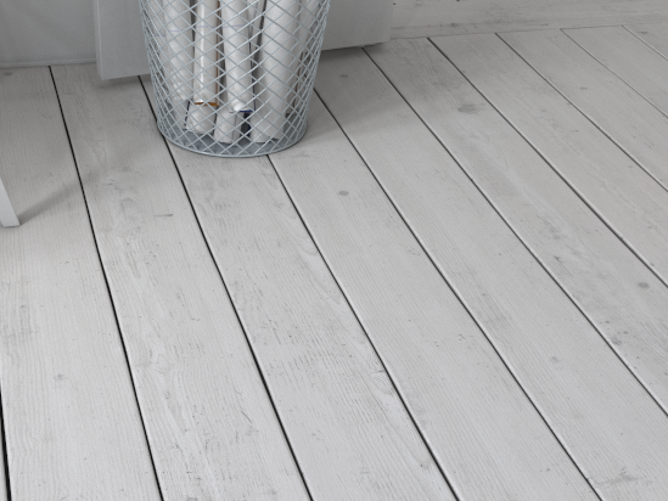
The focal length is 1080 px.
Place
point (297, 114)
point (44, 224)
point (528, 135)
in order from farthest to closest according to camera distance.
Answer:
point (528, 135), point (297, 114), point (44, 224)

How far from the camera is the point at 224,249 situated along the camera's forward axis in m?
1.74

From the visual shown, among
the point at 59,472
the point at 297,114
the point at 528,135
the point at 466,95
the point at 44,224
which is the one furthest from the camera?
the point at 466,95

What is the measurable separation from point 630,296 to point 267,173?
68 cm

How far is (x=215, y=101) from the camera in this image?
196 cm

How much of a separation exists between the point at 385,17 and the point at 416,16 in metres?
0.26

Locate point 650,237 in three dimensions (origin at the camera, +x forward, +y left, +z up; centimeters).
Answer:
(186, -54, 2)

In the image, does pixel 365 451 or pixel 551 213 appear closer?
pixel 365 451

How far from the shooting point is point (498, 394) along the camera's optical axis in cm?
148

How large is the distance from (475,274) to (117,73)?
0.90 m

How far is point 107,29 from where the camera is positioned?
2.13m

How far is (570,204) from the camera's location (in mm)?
1942

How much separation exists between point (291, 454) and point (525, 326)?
0.46m

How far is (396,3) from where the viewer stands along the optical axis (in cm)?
274

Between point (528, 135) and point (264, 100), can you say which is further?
point (528, 135)

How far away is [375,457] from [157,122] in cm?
97

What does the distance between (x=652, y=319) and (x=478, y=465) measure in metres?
0.46

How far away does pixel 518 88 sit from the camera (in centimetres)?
235

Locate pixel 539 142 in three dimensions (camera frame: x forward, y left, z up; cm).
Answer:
(214, -41, 21)

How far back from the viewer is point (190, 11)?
6.55 ft

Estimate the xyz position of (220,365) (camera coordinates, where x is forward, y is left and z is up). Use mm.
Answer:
(1491, 157, -160)

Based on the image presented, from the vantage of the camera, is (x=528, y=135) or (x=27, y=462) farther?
(x=528, y=135)

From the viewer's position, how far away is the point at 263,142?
2050 mm
